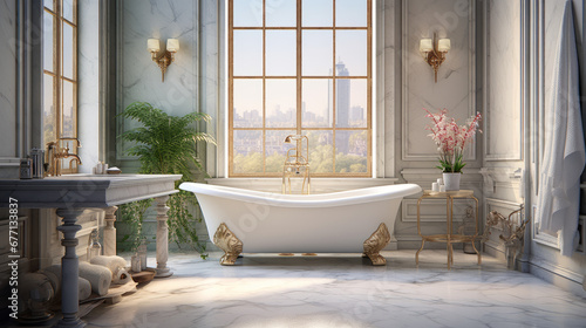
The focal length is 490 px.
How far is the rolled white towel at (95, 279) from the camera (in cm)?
276.8
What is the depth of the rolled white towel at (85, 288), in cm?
265.6
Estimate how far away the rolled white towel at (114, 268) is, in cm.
307.6
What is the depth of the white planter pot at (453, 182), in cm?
400.4
